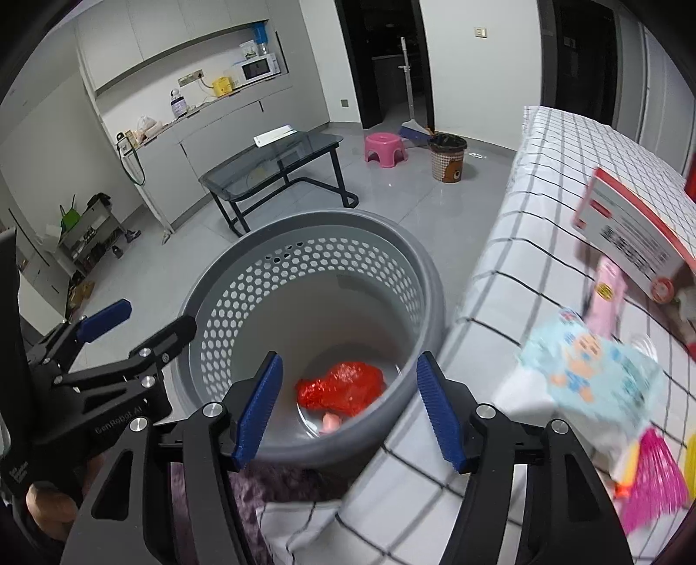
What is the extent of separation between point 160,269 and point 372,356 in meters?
1.885

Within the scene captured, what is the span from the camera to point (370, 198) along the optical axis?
61.37 inches

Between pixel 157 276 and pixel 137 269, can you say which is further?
pixel 137 269

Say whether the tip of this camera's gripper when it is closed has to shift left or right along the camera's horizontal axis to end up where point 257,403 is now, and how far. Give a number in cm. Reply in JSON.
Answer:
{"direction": "left", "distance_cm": 3.3}

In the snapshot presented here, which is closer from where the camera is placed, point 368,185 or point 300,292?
point 300,292

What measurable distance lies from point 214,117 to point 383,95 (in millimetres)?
1809

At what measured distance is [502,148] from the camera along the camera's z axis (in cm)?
174.1

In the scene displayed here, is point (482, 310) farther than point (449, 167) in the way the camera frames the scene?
No

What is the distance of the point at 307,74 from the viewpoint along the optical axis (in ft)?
6.638

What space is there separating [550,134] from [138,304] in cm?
219.5

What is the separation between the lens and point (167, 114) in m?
1.459

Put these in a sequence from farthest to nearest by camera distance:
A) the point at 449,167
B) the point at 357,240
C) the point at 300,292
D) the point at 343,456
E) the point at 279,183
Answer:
1. the point at 279,183
2. the point at 449,167
3. the point at 300,292
4. the point at 357,240
5. the point at 343,456

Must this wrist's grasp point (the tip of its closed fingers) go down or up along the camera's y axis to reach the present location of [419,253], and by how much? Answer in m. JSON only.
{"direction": "up", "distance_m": 0.074}

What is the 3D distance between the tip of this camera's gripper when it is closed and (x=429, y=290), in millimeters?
99

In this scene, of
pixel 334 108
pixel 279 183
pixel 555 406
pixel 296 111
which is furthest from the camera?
pixel 334 108

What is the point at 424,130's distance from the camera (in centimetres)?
177.4

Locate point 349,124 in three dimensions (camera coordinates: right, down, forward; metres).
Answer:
(-0.002, -1.892, 2.508)

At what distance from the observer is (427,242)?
1250 mm

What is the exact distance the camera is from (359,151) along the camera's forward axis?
2053 millimetres

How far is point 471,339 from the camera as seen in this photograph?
149 millimetres

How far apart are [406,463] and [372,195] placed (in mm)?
1631

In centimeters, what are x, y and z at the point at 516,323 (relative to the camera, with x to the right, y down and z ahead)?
(10.7, 1.7, 14.7)

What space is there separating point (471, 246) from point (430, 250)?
8.45 inches

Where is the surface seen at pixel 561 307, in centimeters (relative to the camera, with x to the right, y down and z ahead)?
(14.9, 0.7, 14.5)

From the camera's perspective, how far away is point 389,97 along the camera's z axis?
7.950ft

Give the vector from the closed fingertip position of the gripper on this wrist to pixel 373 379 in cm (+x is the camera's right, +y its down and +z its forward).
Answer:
(3.3, 8.5, 24.9)
